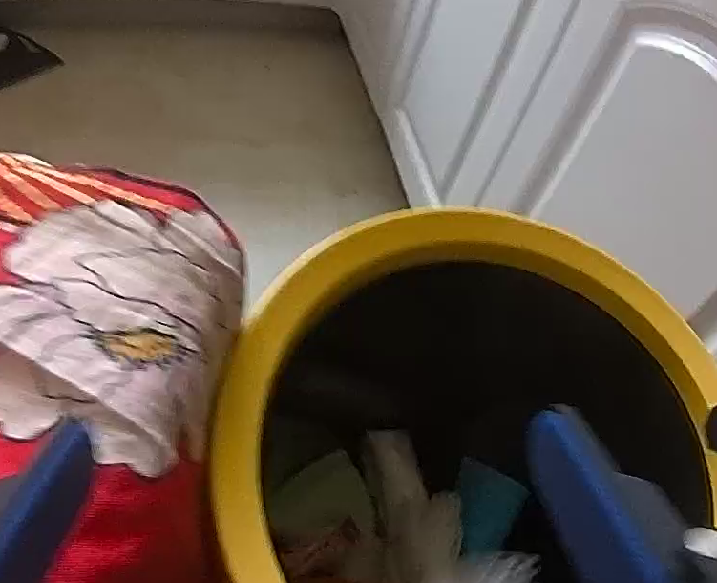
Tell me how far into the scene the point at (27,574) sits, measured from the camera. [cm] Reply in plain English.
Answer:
From the lens, the point at (27,574) is about 7.8 centimetres away.
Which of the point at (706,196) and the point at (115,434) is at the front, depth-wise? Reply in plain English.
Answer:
Measured from the camera, the closer of the point at (706,196) and the point at (115,434) is the point at (115,434).
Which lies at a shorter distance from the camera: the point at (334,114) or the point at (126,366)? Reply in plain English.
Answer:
In the depth comparison of the point at (334,114) and the point at (126,366), the closer one is the point at (126,366).
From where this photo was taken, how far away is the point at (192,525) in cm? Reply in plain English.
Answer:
The depth of the point at (192,525) is 16.3 centimetres.
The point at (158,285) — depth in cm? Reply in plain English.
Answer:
From where the picture was taken, the point at (158,285) is about 17.5 centimetres away.
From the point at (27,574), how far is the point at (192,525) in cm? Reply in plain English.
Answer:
The Euclidean distance from the point at (27,574) to the point at (192,525) measures 8.9 centimetres.
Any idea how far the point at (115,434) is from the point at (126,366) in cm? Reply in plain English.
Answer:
The distance separating the point at (115,434) and the point at (126,366) is roughly 2.0 centimetres.
